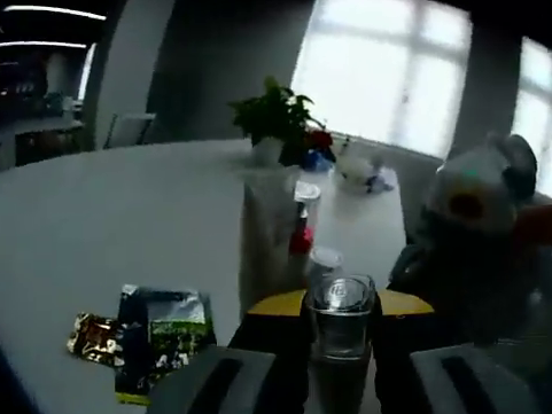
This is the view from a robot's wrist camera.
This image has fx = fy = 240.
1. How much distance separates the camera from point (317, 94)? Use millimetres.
2193 mm
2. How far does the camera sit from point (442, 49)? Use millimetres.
1539 mm
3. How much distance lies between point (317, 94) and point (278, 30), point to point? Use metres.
0.905 m
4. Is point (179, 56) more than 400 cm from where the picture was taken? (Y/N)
N
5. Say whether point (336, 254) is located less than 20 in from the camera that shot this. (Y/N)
Y
